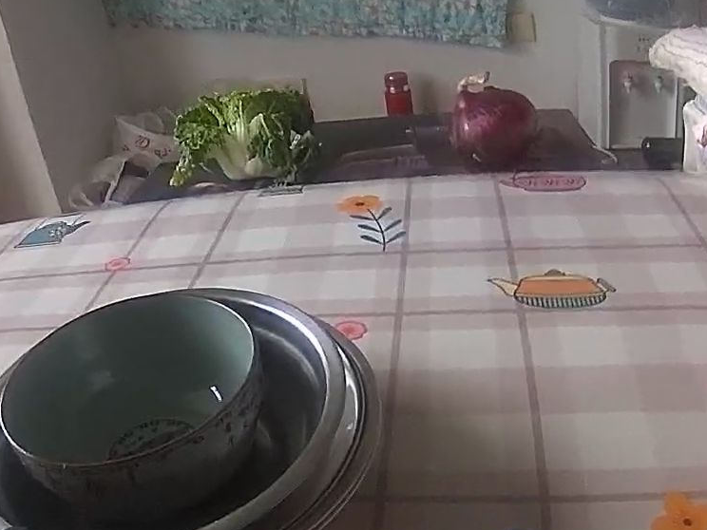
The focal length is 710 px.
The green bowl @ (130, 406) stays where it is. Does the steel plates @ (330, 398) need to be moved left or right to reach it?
left
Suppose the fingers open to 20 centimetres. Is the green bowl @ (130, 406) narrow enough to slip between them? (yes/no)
Yes.
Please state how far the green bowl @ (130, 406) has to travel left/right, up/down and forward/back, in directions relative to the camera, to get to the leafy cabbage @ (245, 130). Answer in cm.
right: 4.5, up: 27.8, forward: 40.1
